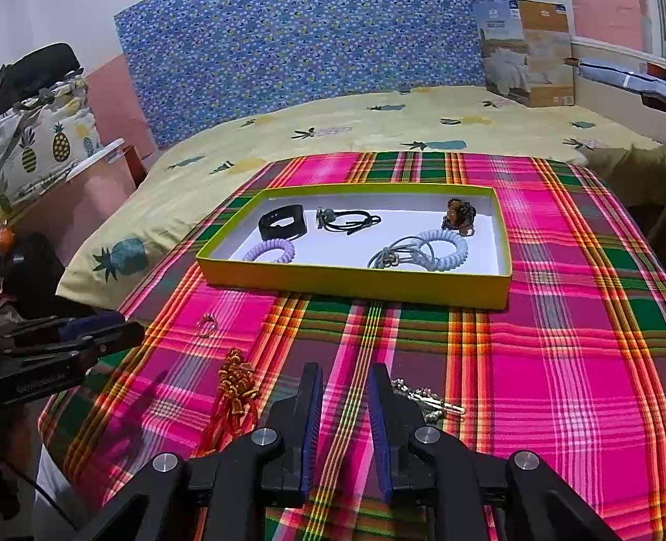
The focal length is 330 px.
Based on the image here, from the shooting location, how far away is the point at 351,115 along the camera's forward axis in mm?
1153

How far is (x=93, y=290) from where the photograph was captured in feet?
2.159

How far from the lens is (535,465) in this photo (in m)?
0.058

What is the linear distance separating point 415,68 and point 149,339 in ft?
5.269

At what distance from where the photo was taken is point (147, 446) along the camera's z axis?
17.6 centimetres

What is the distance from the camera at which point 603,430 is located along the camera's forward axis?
126mm

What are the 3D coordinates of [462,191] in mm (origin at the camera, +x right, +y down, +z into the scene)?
(136, -86, 320)

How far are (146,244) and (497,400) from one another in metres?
0.719

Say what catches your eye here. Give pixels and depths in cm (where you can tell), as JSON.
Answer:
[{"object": "grey elastic", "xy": [395, 256], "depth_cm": 28.1}, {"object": "blue patterned headboard", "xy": [313, 28], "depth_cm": 118.0}, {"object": "pale blue spiral tie", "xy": [442, 249]}]

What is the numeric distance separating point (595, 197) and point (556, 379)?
311 millimetres

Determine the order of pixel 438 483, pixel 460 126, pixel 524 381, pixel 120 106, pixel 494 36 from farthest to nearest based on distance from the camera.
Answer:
pixel 120 106 → pixel 494 36 → pixel 460 126 → pixel 524 381 → pixel 438 483

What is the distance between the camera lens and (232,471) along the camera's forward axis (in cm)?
6.1

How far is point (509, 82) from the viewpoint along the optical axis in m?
1.163

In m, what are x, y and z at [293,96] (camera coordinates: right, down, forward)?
(-0.188, -0.826, 1.375)

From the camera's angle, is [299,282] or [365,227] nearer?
[299,282]

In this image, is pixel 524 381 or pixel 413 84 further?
pixel 413 84

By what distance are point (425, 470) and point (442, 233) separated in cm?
25.8

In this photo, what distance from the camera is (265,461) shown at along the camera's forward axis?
0.222ft
